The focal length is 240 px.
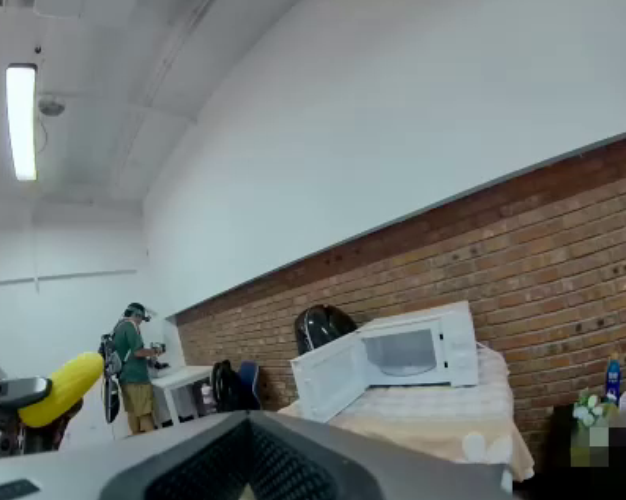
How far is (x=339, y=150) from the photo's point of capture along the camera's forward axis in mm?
1171

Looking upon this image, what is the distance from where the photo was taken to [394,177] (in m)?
1.03

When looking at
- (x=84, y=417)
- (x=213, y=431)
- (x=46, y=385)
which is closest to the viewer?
(x=213, y=431)

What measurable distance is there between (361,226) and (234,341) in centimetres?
141.0

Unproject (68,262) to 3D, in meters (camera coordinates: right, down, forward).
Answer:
(-2.594, 0.026, 1.728)

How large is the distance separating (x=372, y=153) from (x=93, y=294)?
284.8 cm

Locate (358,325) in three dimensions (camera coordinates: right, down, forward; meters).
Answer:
(0.253, 0.394, 1.245)

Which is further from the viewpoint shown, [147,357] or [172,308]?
[172,308]

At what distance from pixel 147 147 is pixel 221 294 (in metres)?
1.67

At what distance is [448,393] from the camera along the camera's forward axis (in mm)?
684

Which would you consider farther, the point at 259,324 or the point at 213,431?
the point at 259,324

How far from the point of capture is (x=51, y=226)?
5.480 feet

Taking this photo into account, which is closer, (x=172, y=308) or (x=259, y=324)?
(x=259, y=324)

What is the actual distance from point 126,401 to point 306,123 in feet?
8.26

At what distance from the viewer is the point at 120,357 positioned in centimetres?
142.8

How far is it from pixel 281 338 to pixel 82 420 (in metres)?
2.24

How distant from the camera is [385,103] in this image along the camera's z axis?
1.04 meters

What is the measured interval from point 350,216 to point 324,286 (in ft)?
1.44

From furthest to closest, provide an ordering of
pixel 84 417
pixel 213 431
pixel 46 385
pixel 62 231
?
pixel 62 231 > pixel 84 417 > pixel 46 385 > pixel 213 431

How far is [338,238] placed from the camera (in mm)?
1178

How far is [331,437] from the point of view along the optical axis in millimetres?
77

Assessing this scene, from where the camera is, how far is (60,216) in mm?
1786

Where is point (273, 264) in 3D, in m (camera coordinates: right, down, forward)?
(-0.231, 0.082, 1.400)
